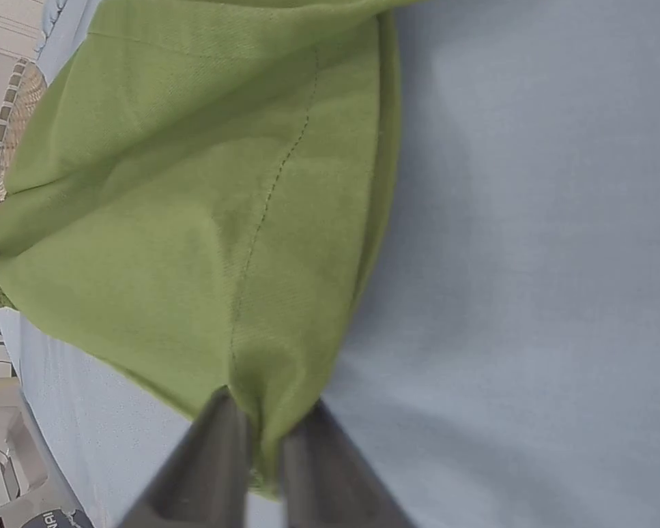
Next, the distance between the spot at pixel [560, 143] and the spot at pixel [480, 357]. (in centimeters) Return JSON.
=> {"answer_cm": 5.1}
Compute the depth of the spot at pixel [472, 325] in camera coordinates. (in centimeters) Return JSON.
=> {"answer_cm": 8.3}
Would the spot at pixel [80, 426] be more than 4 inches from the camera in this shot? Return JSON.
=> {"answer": true}
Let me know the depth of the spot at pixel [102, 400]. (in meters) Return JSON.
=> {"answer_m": 0.200}
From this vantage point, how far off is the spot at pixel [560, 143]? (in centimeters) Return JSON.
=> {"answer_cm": 7.1}
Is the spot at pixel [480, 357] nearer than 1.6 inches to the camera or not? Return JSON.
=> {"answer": false}
